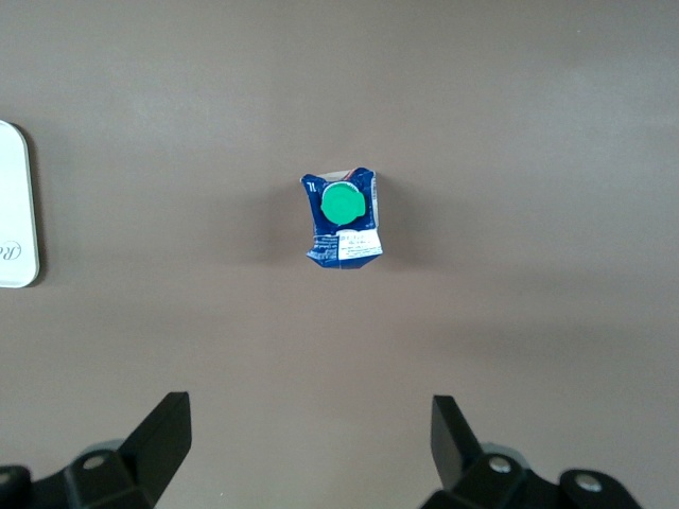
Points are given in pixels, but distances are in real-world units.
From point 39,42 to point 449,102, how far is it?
505 millimetres

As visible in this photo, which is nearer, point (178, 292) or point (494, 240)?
point (494, 240)

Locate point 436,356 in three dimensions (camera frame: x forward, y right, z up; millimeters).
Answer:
(552, 127, -136)

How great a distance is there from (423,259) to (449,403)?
399 mm

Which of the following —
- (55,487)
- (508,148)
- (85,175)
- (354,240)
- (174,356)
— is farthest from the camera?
(174,356)

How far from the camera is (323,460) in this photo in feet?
1.955

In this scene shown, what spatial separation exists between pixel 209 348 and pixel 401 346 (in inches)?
10.43

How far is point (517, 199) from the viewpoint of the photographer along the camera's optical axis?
50.5 cm

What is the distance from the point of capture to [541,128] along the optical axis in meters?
0.487

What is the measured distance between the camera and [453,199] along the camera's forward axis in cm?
50.9

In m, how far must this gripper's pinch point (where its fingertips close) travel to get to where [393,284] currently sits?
0.381

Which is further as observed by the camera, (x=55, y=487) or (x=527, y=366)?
(x=527, y=366)

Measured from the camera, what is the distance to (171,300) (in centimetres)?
55.9

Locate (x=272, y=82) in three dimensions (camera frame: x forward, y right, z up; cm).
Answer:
(49.4, -8.5, 21.0)

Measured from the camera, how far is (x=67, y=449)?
2.024 feet

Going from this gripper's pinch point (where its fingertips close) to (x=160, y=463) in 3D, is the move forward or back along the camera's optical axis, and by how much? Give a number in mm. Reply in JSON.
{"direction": "back", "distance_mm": 38}

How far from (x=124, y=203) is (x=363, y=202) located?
0.373 m

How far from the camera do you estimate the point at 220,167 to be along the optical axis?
0.518m

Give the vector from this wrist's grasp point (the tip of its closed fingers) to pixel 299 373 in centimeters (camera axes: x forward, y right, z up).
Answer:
(40.5, -4.8, -10.4)

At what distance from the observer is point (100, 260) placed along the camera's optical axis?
0.553 m

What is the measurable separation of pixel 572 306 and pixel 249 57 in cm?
51.1

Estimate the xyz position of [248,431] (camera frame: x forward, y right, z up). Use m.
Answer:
(0.593, -0.135, -0.254)

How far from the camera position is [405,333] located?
54.8 centimetres

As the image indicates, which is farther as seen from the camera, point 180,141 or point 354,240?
point 180,141

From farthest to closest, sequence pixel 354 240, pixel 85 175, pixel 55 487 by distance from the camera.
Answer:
pixel 85 175, pixel 354 240, pixel 55 487

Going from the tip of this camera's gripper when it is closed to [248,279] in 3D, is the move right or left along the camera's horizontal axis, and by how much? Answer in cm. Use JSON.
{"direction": "left", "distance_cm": 11.3}

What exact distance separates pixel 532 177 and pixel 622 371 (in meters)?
0.290
